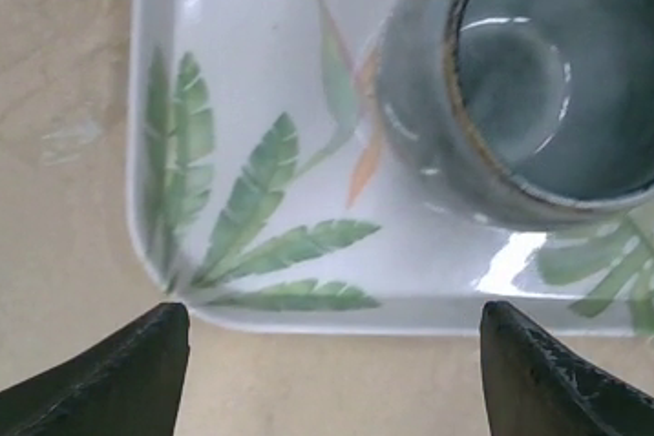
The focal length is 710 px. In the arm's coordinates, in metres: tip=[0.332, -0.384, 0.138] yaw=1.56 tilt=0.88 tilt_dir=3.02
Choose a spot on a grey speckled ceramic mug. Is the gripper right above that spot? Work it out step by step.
Grey speckled ceramic mug: pixel (556, 73)
Where the gripper would land: (304, 279)
Offset right in the picture: about 0.091 m
Offset up in the picture: about 0.076 m
Picture right, in the arm's axes = (cos(yaw), sin(yaw)) = (cos(1.56), sin(1.56)) = (0.011, 1.000)
Picture up, in the arm's axes = (-sin(yaw), cos(yaw)) = (-1.000, 0.011)
Move = offset right * picture right + offset up * picture up = 0.091 * (0.011, 1.000) + 0.076 * (-1.000, 0.011) = (-0.075, 0.092) m
Target = tip + move = (0.332, -0.384) + (-0.075, 0.092) = (0.257, -0.292) m
Distance to move = sqrt((-0.075)^2 + 0.092^2) = 0.119 m
Lined up (within 0.02 m)? 0.119 >= 0.02, so no
